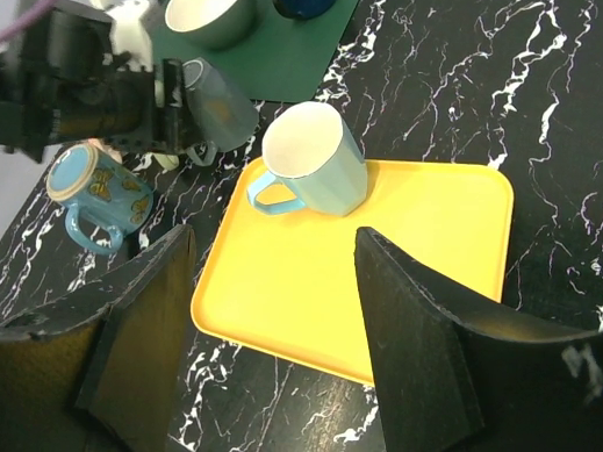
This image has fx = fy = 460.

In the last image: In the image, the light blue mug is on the left.
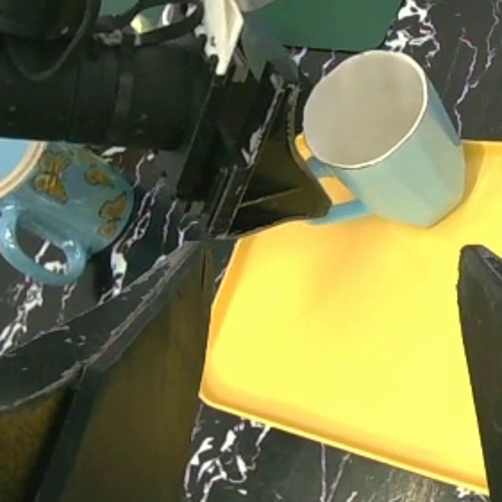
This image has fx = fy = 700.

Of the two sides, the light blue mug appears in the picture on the right.
